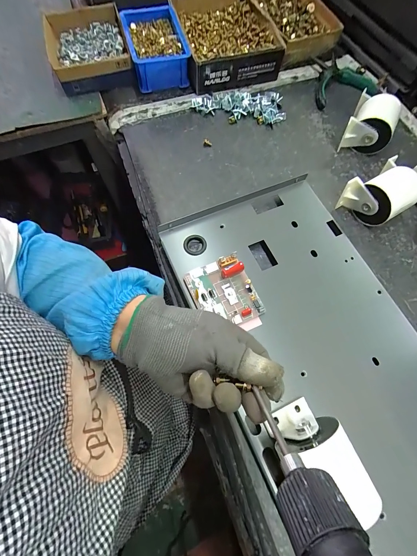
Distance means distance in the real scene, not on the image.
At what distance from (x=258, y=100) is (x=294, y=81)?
114 mm

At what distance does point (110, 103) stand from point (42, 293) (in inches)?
15.96

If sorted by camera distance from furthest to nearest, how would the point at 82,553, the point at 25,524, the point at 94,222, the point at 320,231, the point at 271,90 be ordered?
the point at 94,222, the point at 271,90, the point at 320,231, the point at 82,553, the point at 25,524

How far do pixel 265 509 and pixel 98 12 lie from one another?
76.4 cm

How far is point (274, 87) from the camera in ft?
1.626

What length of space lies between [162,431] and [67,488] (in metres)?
0.211

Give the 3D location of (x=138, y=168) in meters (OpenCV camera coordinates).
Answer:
(-0.107, -0.167, 0.397)

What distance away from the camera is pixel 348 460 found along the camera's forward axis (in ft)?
0.656

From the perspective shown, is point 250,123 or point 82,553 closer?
point 82,553

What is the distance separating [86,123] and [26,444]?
478 mm

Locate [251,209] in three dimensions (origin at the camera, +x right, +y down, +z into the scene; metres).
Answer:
(0.061, -0.099, 0.372)

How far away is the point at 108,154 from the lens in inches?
19.44

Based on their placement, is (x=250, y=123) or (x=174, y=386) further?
(x=250, y=123)

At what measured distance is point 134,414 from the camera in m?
0.343

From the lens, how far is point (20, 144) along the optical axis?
1.503 feet

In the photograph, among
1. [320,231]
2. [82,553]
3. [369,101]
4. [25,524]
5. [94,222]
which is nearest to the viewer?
[25,524]

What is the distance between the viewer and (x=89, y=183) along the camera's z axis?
3.012 feet

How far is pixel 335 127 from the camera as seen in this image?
468mm

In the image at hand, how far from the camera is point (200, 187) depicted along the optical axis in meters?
0.393

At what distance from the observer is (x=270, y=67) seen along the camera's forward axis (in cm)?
47.5

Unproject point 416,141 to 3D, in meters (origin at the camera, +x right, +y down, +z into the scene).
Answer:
(0.370, -0.244, 0.463)

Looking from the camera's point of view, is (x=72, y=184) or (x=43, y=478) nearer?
(x=43, y=478)

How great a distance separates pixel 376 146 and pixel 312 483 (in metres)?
0.484
